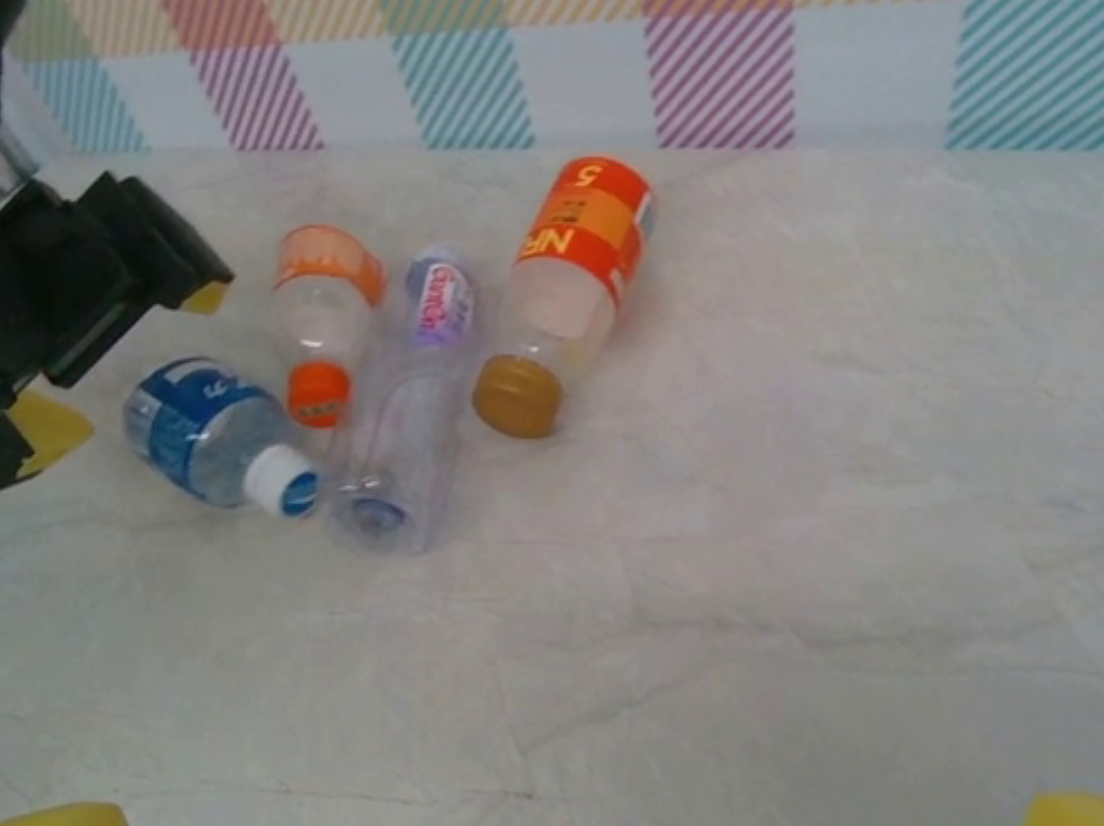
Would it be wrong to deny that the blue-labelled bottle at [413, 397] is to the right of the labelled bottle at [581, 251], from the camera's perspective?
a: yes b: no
b
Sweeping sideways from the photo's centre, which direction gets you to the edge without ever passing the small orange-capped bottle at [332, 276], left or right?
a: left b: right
b
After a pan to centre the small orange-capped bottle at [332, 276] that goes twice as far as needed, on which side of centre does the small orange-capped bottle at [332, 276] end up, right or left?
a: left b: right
b
